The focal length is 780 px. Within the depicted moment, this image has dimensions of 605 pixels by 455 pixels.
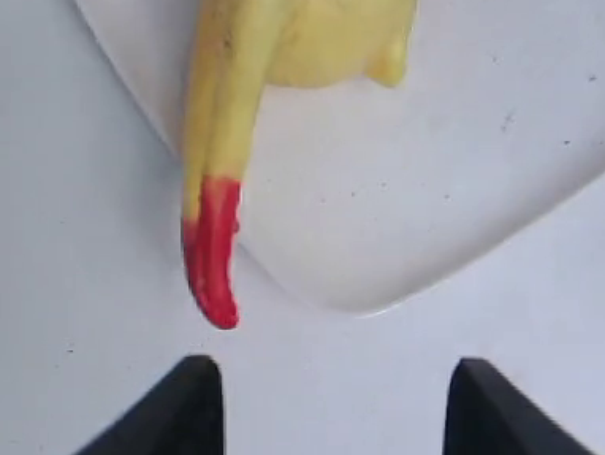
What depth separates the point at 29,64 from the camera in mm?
353

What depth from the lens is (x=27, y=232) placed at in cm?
34.6

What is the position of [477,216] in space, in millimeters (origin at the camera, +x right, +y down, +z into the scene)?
(74, -5, 330)

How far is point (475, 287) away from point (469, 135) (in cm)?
6.5

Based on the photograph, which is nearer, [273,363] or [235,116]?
[235,116]

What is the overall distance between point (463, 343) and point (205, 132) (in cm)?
14.1

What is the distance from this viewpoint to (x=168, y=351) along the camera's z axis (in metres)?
0.337

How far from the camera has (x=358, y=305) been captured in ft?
1.086

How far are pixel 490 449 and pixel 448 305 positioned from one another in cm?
24.1

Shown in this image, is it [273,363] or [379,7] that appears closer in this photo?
[379,7]

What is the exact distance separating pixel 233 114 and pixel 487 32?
0.133 metres

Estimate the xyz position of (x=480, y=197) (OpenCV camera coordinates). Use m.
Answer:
(0.076, -0.013, 0.331)

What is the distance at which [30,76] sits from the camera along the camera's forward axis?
1.158 feet

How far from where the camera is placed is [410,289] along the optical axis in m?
0.329

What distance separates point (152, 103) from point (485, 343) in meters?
0.178

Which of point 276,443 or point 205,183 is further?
point 276,443

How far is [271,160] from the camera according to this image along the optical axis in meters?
0.341

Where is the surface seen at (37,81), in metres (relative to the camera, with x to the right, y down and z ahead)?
(-0.117, -0.065, 0.352)

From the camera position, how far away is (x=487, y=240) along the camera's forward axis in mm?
329

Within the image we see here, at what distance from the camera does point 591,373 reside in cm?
32.4

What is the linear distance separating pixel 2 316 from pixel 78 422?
57 mm
